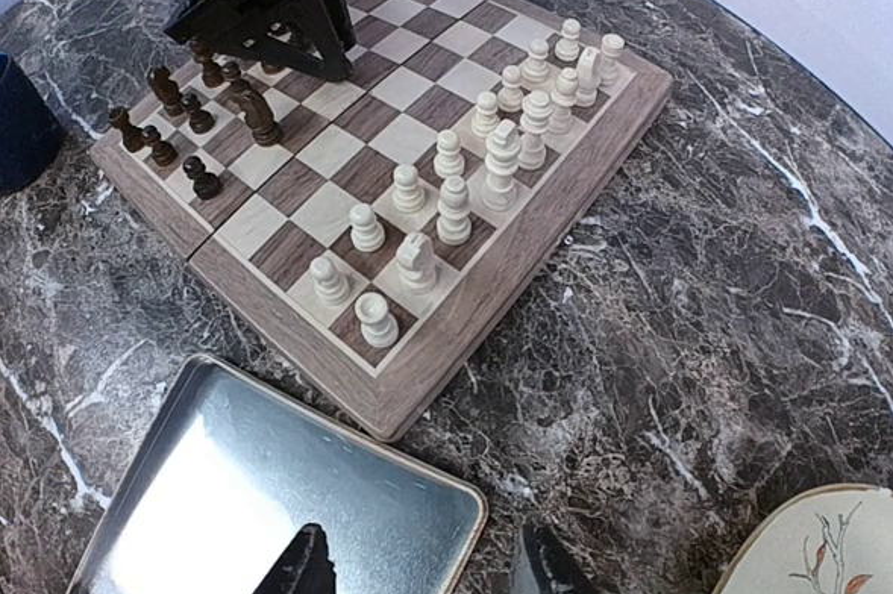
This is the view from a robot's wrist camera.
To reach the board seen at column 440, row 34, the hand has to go right.
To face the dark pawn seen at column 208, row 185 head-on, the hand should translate 12.0 centimeters to the left and 2.1 centimeters up.
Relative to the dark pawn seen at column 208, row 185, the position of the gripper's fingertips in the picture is lower.
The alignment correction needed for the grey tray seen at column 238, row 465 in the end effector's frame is 9.1 centimeters to the left and 9.6 centimeters down.
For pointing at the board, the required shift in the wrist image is up.
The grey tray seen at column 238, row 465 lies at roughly 23.7 centimeters from the camera.
